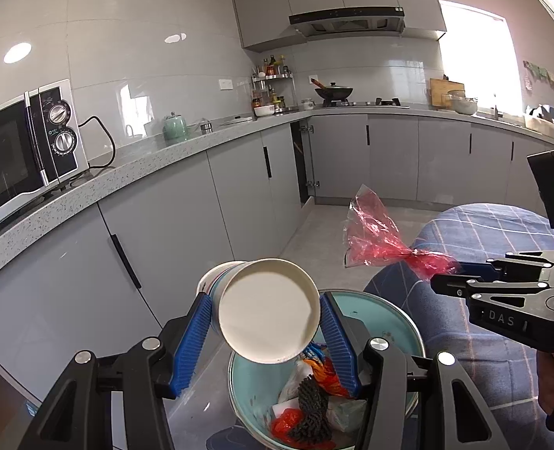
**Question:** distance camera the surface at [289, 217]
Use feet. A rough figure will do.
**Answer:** 5 feet

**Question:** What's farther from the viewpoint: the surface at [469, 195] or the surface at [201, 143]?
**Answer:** The surface at [469, 195]

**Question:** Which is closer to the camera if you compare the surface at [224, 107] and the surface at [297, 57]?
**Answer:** The surface at [224, 107]

